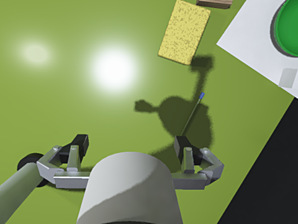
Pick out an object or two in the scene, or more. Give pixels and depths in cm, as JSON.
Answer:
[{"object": "pen", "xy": [192, 114], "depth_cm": 40.5}, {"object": "sponge", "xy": [183, 32], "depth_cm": 33.4}]

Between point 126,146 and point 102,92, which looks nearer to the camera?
point 102,92

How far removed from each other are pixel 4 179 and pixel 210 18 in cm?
63.9

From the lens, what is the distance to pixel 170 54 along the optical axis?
1.125 ft

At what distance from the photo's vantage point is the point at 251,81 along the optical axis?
1.305 ft

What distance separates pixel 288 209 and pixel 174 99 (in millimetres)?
582

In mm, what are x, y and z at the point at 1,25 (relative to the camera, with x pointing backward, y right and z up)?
(-360, -320, 187)

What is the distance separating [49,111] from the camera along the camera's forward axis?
1.335 ft

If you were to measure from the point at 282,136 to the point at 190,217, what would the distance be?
0.542 m

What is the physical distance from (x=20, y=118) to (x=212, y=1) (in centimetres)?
48.8

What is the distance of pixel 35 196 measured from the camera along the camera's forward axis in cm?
46.3

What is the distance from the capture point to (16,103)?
0.401 m

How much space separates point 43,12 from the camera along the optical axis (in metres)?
0.356

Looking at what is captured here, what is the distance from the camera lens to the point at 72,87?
1.295 ft

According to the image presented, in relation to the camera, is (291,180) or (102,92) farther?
(291,180)

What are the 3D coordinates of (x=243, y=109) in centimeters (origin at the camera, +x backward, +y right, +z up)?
(-41.2, 20.9, 0.6)

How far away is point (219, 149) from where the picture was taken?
43.5 centimetres
